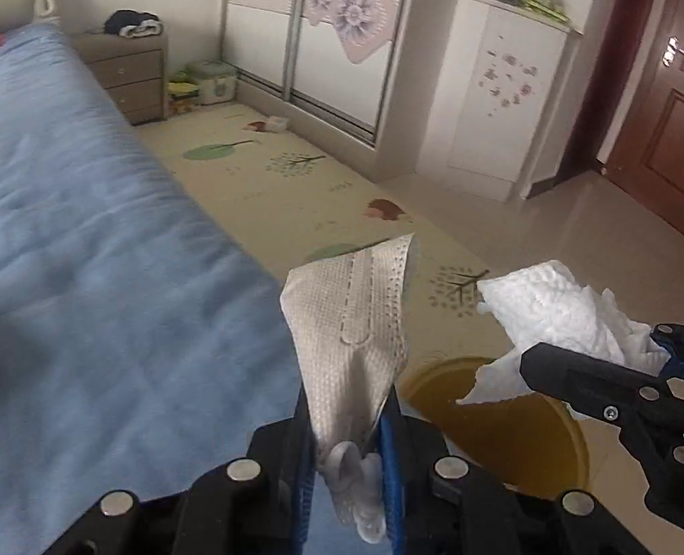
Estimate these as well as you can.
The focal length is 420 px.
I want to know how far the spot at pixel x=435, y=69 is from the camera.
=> about 128.3 cm
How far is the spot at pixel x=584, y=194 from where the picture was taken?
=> about 178.5 cm
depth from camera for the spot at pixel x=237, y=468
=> about 7.6 cm
